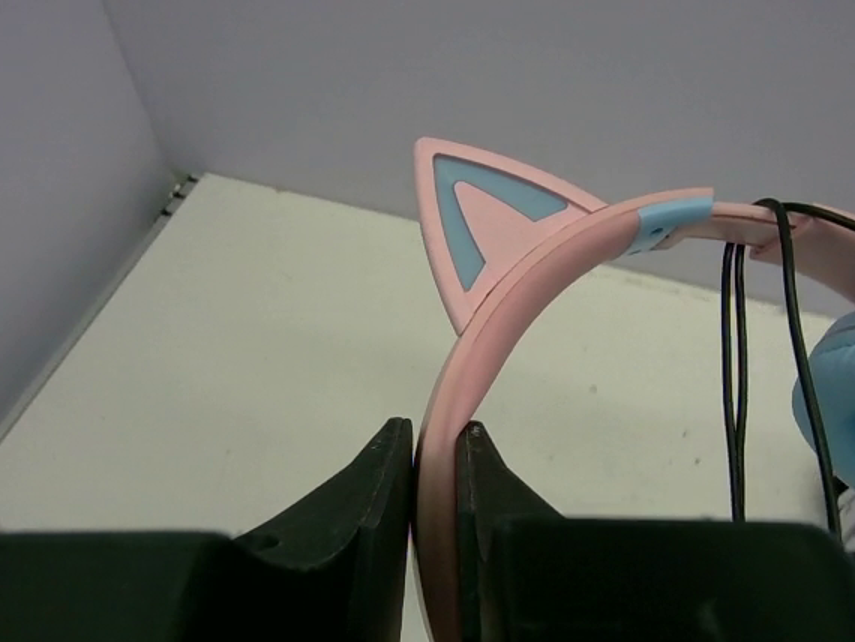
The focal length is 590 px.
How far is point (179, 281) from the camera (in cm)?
56.7
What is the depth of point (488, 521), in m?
0.082
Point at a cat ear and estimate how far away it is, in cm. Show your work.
Position in the image: (491, 206)
Endpoints: (420, 142), (521, 257)
Span in pixels = sqrt((521 - 420)**2 + (257 - 142)**2) = 153 px
True span ~ 3.8 cm
Distance from the camera = focal length * true span / span in pixels = 590 * 3.8 / 153 = 14.7 cm
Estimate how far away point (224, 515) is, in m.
0.446
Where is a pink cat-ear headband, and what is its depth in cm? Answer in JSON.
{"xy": [510, 233], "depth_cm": 14.5}
